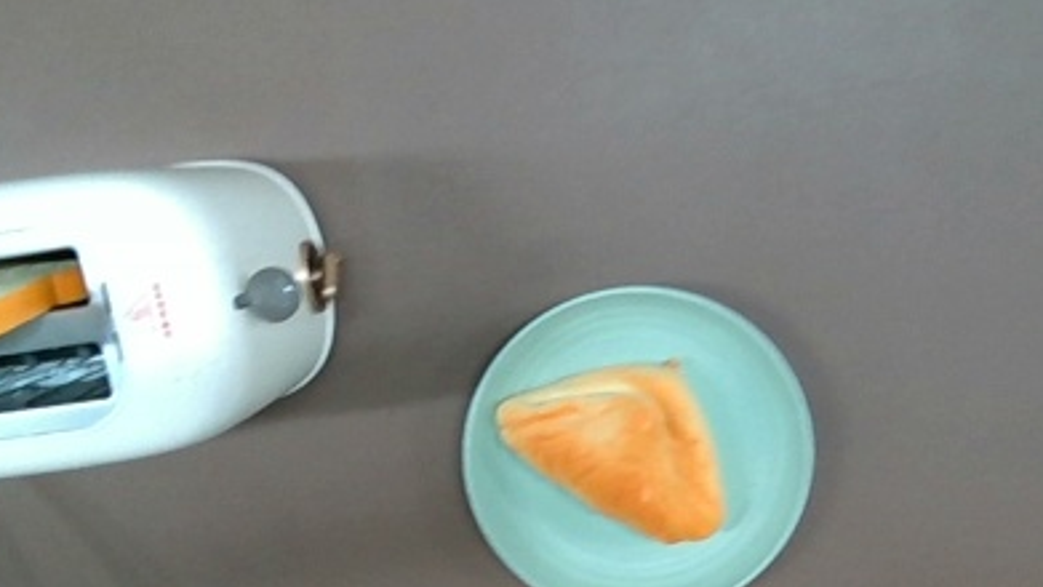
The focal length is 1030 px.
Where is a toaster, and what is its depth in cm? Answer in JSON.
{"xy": [201, 324], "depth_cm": 44.0}
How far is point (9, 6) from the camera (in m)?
0.566
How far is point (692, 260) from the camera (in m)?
0.580
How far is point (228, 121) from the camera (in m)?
0.575
